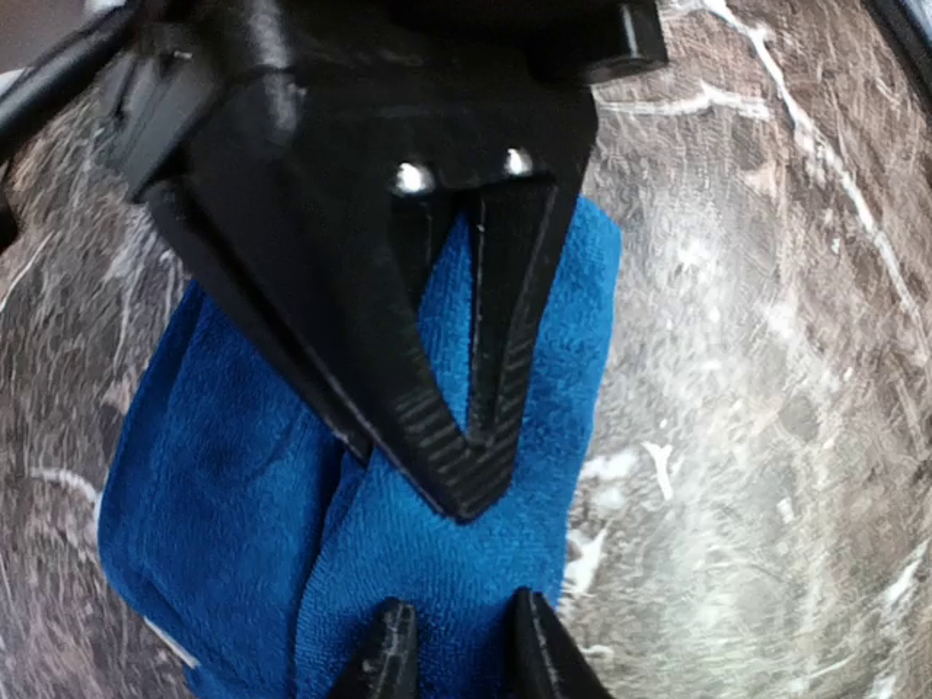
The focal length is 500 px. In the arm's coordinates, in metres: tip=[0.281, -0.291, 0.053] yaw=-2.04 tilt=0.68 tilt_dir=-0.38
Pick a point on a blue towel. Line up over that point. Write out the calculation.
Blue towel: at (251, 538)
Going straight down, the gripper lands at: (475, 579)
Gap right in the picture ≈ -0.059 m
Gap up in the picture ≈ 0.013 m
Picture right, in the arm's axes = (cos(yaw), sin(yaw)) = (cos(-2.04), sin(-2.04)) = (-0.452, -0.892)
Picture up, in the arm's axes = (-sin(yaw), cos(yaw)) = (0.892, -0.452)
Move = gap right × picture right + gap up × picture up = -0.059 × (-0.452, -0.892) + 0.013 × (0.892, -0.452) = (0.038, 0.047) m
Target = tip + move = (0.281, -0.291) + (0.038, 0.047) = (0.319, -0.244) m
Length of the move = √(0.038² + 0.047²) = 0.060 m
Lined up already (within 0.02 m)? 0.060 ≥ 0.02, so no
